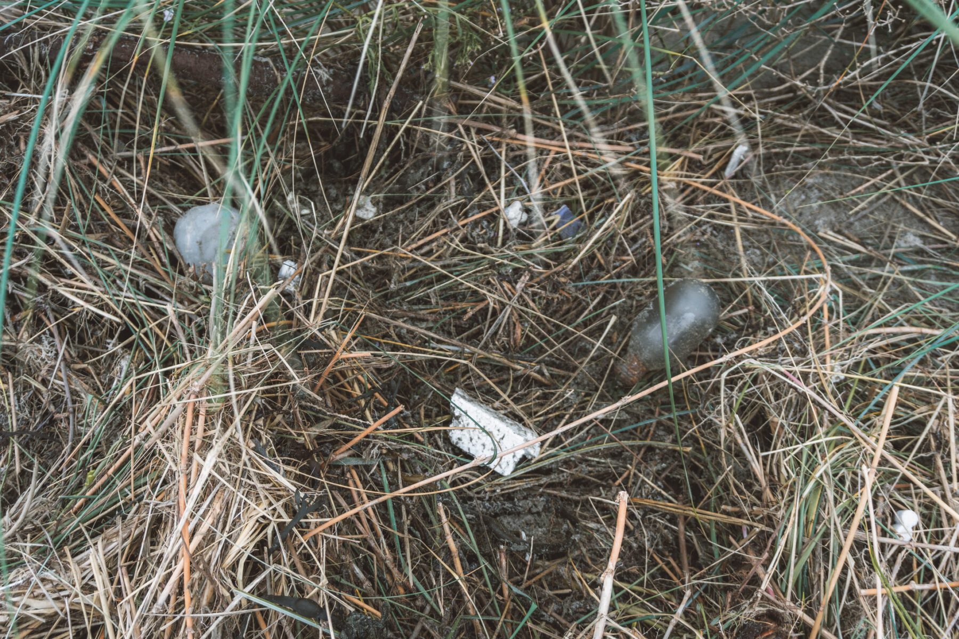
(1) What depth does the camera see the white debris at pixel (488, 433) at, in m? Round it.
Solution: Approximately 0.58 meters
(2) Judging from the image, how far is the white debris at pixel (488, 433) from the surface at (66, 414), in m? Round it.
Solution: Approximately 0.33 meters
(3) Report the depth value at the surface at (706, 434). Give it in m. Round it.
Solution: Approximately 0.64 meters
(4) Which lies at a shorter distance from the camera: the surface at (731, 186) or the surface at (170, 441)?
Solution: The surface at (170, 441)
(5) If I'm looking through this camera, how far away is the surface at (66, 414), in m? Round it.
Solution: Approximately 0.59 meters
